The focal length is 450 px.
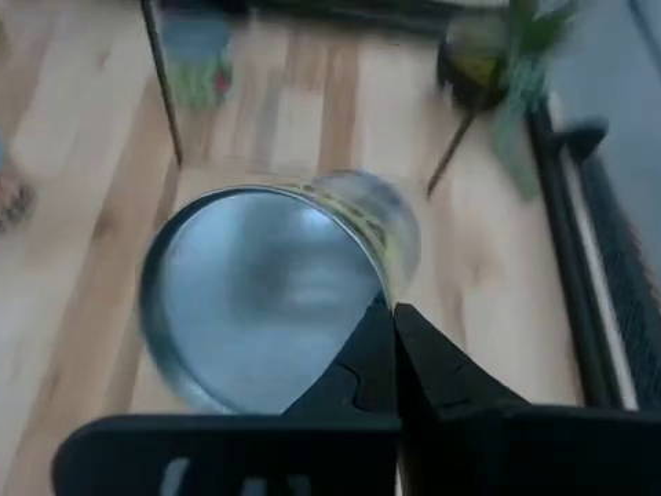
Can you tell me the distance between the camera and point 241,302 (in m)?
0.131

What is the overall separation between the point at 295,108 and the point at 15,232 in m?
0.280

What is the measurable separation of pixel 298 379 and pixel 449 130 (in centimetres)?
42.7

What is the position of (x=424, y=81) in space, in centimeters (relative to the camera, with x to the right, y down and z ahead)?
(11.3, -19.8, 52.8)

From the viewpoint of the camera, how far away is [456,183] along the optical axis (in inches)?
17.86

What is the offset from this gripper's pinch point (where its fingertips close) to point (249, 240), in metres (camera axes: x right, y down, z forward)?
(-0.035, -0.021, 0.019)

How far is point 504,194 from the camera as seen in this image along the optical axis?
455 mm

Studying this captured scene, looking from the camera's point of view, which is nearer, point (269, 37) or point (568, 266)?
point (568, 266)

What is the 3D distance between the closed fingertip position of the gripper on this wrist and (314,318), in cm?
2.6

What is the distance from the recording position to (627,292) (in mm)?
389

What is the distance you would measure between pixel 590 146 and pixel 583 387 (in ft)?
0.881

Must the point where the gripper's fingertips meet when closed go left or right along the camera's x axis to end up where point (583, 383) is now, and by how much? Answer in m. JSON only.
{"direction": "right", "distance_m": 0.195}

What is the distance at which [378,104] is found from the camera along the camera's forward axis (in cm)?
49.8

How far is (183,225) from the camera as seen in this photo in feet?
0.413

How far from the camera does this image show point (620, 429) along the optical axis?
0.110 ft

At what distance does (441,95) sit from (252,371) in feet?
1.544

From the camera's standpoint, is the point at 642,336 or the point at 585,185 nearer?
the point at 642,336

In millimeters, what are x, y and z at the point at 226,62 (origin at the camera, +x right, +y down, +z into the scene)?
(-99, -177, 424)

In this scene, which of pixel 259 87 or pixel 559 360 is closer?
pixel 559 360

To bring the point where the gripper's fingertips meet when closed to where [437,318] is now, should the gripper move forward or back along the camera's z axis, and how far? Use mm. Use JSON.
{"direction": "forward", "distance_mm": 262}

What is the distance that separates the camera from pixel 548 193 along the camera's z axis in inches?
17.70

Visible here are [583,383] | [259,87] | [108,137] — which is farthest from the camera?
[259,87]

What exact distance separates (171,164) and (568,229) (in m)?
0.382

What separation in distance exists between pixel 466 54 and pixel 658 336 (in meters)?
0.313

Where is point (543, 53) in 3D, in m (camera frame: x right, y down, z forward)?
(0.214, -0.196, 0.441)

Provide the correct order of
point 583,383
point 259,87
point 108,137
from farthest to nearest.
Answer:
point 259,87 → point 108,137 → point 583,383

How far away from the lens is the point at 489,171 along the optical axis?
469 mm
